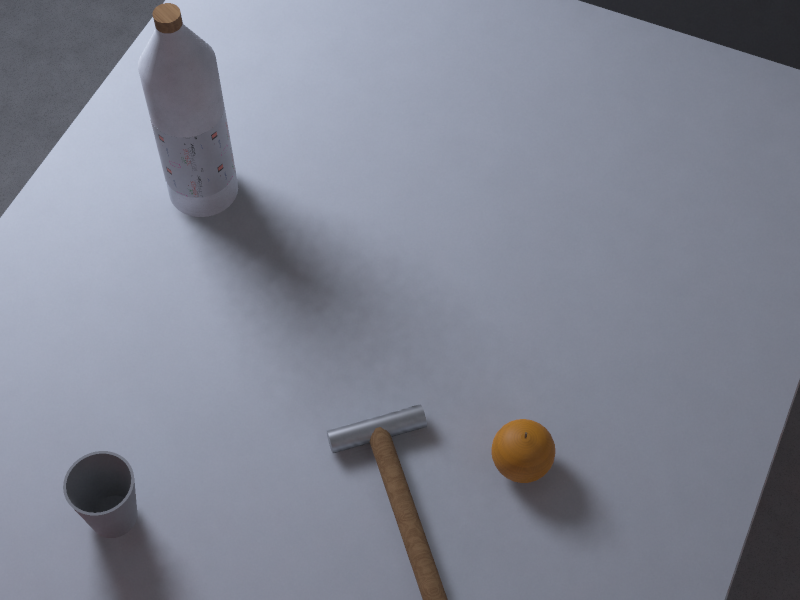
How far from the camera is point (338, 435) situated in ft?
4.923

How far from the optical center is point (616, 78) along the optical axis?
181.7 cm

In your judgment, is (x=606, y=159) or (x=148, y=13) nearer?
(x=606, y=159)

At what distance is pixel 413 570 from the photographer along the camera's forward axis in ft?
4.681

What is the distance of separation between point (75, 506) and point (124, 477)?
72 mm

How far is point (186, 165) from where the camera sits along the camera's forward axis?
5.282 feet

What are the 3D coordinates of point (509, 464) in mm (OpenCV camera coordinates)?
(118, 177, 1455)

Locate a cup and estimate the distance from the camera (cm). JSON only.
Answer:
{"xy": [102, 492], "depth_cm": 147.7}

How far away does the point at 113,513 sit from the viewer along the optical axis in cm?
139.7

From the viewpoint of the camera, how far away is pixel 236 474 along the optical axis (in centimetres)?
150.5

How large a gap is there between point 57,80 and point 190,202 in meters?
1.350

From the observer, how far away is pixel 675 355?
158.4cm

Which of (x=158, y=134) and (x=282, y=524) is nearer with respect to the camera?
(x=282, y=524)

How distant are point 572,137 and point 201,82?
1.687 feet

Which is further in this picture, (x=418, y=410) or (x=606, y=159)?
(x=606, y=159)

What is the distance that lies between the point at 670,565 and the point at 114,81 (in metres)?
0.962

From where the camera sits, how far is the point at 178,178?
1.637m

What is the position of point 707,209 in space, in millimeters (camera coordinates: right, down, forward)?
(385, -113, 1698)

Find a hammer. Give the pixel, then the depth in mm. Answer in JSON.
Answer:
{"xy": [396, 485], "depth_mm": 1469}
